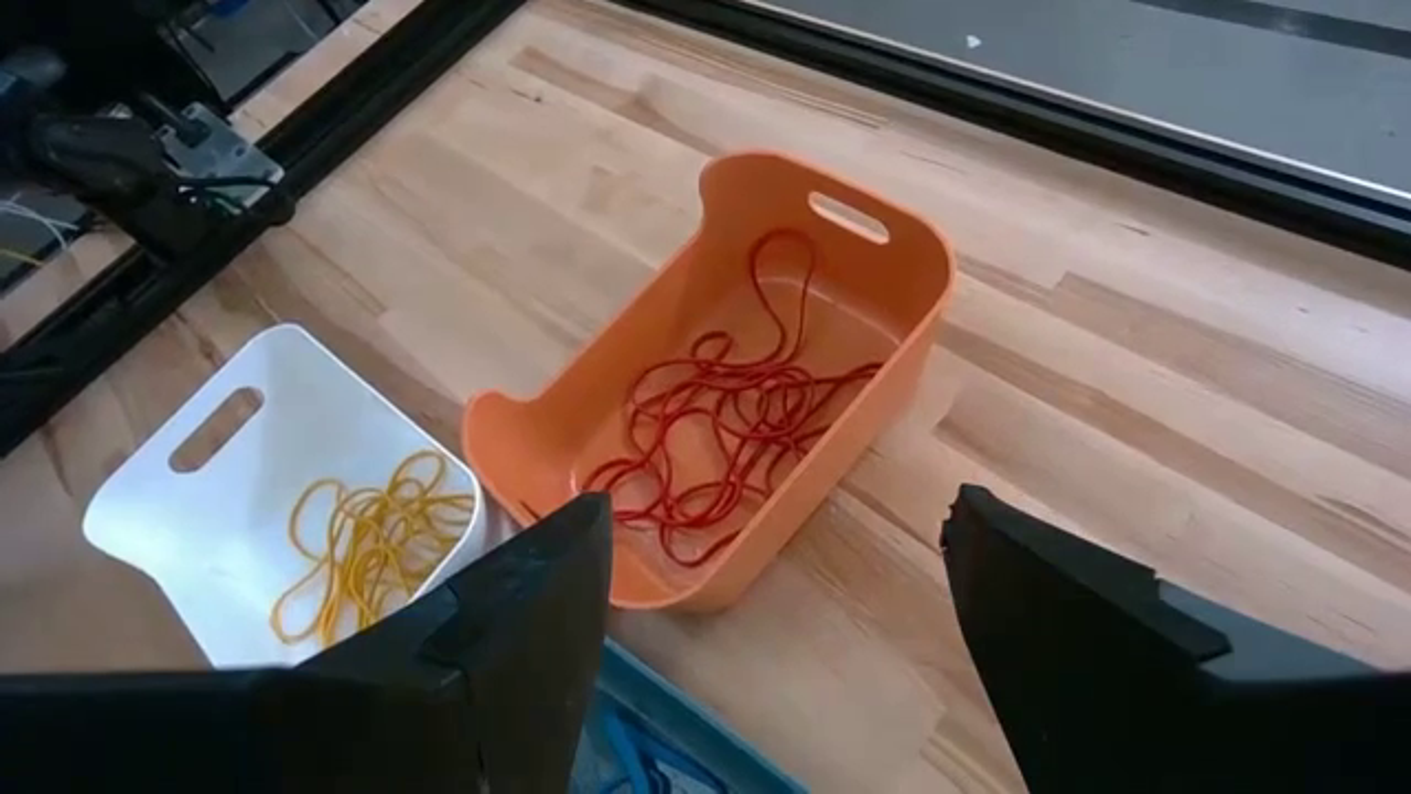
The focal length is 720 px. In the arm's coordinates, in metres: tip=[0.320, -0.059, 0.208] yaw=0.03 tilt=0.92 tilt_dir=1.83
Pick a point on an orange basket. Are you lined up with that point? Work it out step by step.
Orange basket: pixel (874, 252)
Spot straight below the gripper: (901, 704)
Error right in the image ≈ 0.015 m (measured in the arm's xy plane; from this camera angle, the point appears left of the landing spot)
Error up in the image ≈ 0.192 m
Image right, in the arm's axes = (cos(yaw), sin(yaw)) = (cos(0.03), sin(0.03)) = (1.000, 0.030)
Image up, in the arm's axes = (-sin(yaw), cos(yaw)) = (-0.030, 1.000)
Move = error right × image right + error up × image up = 0.015 × (1.000, 0.030) + 0.192 × (-0.030, 1.000) = (0.009, 0.192) m
Goal = tip + move = (0.320, -0.059) + (0.009, 0.192) = (0.329, 0.133) m
Distance to move = √(0.009² + 0.192²) = 0.192 m
Lined up (within 0.02 m)? 0.192 ≥ 0.02, so no
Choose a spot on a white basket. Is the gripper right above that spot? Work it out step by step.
White basket: pixel (192, 526)
Spot straight below the gripper: (901, 704)
Error right in the image ≈ -0.364 m
Error up in the image ≈ 0.096 m
Image right, in the arm's axes = (cos(yaw), sin(yaw)) = (cos(0.03), sin(0.03)) = (1.000, 0.030)
Image up, in the arm's axes = (-sin(yaw), cos(yaw)) = (-0.030, 1.000)
Move = error right × image right + error up × image up = -0.364 × (1.000, 0.030) + 0.096 × (-0.030, 1.000) = (-0.367, 0.085) m
Goal = tip + move = (0.320, -0.059) + (-0.367, 0.085) = (-0.047, 0.026) m
Distance to move = √((-0.367)² + 0.085²) = 0.377 m
Lined up (within 0.02 m)? 0.377 ≥ 0.02, so no
